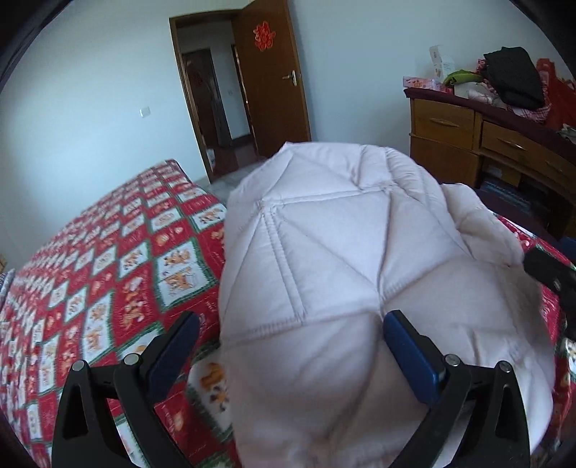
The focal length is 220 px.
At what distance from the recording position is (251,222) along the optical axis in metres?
0.129

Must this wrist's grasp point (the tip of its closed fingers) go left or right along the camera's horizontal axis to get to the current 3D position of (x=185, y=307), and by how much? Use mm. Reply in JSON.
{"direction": "left", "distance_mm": 133}

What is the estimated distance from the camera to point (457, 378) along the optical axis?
1.97 inches

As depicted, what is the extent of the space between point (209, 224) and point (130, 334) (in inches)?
9.71

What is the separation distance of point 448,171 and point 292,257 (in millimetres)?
920

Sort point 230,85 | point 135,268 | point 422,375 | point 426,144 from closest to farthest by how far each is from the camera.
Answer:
1. point 422,375
2. point 135,268
3. point 426,144
4. point 230,85

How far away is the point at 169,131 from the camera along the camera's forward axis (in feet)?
5.735

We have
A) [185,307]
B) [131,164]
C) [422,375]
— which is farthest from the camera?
[131,164]

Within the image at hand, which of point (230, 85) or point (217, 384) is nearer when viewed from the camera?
point (217, 384)

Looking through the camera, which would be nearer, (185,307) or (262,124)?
(185,307)

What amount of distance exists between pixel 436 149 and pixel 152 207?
1043mm

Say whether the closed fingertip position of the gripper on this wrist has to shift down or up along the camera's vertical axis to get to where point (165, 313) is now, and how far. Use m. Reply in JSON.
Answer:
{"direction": "down", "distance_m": 0.052}

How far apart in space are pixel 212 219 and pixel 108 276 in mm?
255

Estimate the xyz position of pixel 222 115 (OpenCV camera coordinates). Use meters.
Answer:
(-1.227, -2.355, 3.307)

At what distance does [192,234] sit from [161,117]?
2.085 metres

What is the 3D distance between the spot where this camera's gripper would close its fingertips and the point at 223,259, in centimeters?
20.8

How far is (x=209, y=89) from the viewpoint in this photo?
2927mm

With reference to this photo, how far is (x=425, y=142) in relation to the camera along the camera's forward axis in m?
0.714

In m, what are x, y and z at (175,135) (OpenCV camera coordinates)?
(-1.182, -1.136, 1.815)

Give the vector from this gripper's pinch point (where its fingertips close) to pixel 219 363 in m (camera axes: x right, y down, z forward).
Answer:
(-0.070, 0.079, 0.056)

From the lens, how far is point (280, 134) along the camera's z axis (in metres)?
2.207

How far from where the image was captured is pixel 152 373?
60mm

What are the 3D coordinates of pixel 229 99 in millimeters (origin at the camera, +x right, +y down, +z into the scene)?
(-1121, -2693, 3265)

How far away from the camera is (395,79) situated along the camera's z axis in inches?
40.62

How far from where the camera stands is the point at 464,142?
569mm

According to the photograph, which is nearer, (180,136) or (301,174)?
(301,174)

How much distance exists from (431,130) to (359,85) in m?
0.980
